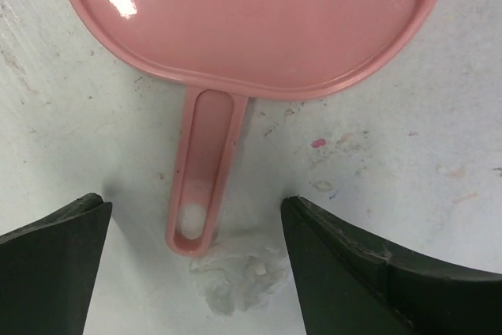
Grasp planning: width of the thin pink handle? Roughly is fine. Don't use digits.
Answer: twenty-two millimetres
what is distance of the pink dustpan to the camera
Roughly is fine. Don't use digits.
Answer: one hundred nineteen millimetres
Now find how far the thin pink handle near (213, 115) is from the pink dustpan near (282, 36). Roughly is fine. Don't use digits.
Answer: thirty-eight millimetres
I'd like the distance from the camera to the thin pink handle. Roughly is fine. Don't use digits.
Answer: one hundred thirty-three millimetres
